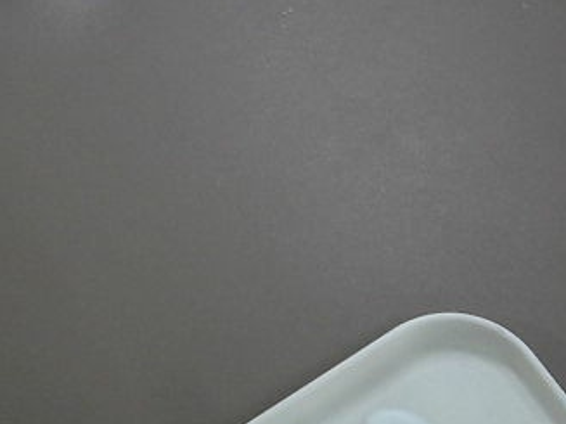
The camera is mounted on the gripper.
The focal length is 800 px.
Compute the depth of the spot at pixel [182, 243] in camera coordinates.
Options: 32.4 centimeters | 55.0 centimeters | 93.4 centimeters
32.4 centimeters
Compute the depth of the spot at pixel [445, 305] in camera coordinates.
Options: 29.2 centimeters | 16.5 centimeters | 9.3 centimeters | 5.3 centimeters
29.2 centimeters
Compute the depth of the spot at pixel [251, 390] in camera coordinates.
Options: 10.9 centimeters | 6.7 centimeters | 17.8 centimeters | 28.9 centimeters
28.9 centimeters
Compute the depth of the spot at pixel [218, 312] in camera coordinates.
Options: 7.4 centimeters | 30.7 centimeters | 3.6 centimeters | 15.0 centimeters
30.7 centimeters
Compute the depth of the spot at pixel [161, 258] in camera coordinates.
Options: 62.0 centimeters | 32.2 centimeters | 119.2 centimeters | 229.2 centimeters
32.2 centimeters
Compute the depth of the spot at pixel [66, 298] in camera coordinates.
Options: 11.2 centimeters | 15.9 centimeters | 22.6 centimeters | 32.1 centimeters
32.1 centimeters
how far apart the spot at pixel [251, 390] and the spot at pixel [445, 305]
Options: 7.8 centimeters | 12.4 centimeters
7.8 centimeters
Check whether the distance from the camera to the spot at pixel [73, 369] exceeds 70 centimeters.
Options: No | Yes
No
